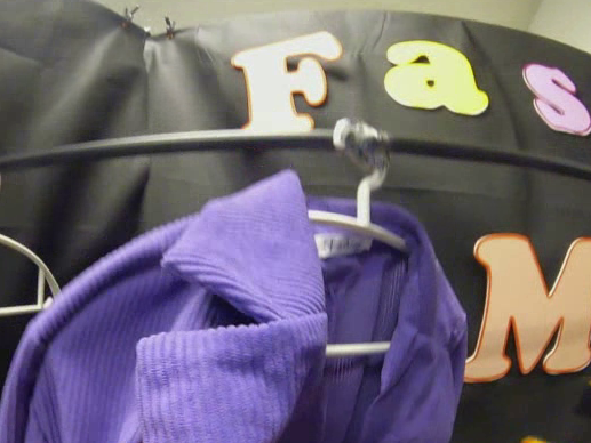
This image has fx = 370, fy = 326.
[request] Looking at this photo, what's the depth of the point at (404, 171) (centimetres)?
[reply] 66.6
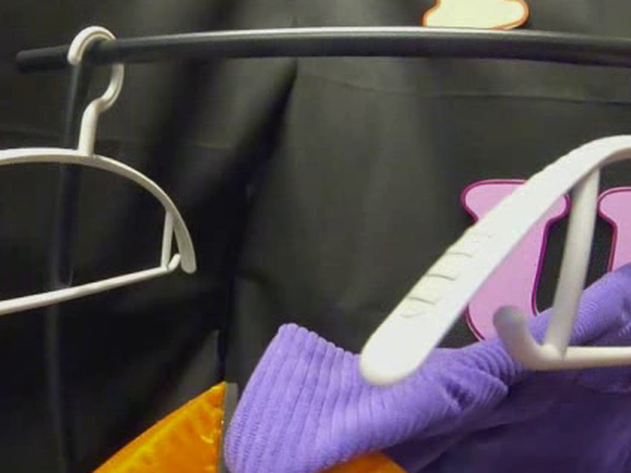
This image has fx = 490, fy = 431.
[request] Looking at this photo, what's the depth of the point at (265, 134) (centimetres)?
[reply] 72.0
